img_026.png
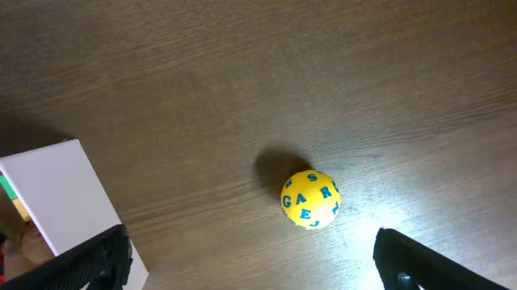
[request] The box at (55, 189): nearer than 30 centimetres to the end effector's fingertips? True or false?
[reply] True
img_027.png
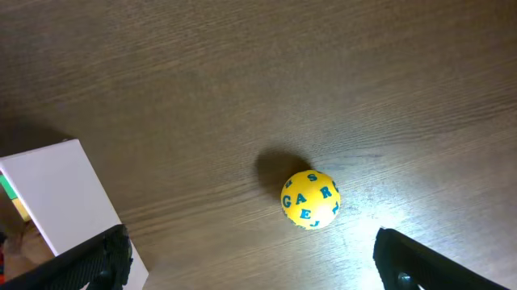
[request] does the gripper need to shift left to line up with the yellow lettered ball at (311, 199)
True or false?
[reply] False
